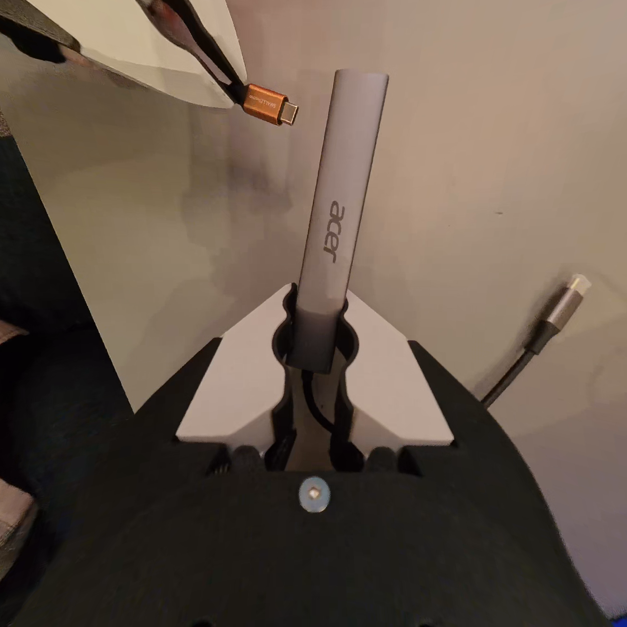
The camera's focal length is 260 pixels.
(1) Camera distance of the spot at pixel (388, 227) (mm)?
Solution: 154 mm
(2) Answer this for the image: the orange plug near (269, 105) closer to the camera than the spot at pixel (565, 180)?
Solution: yes
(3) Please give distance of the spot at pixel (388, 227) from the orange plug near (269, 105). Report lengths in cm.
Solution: 8.5 cm
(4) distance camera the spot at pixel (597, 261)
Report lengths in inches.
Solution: 5.4 in
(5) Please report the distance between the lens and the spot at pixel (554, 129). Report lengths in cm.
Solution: 14.4 cm
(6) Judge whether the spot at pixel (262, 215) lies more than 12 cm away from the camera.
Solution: yes
